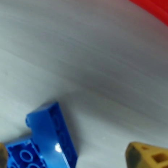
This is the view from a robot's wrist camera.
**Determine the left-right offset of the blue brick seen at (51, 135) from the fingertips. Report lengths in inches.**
The side-to-side move that centers the gripper on the blue brick seen at (51, 135) is 0.6in to the left.

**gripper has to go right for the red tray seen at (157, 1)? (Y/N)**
Y.

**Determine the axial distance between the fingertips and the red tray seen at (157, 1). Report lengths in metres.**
Measured along the approach axis, the fingertips are short of the red tray seen at (157, 1) by 0.041m.

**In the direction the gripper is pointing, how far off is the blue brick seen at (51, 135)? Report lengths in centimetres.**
The forward offset of the blue brick seen at (51, 135) from the gripper's fingertips along the approach axis is 1.8cm.

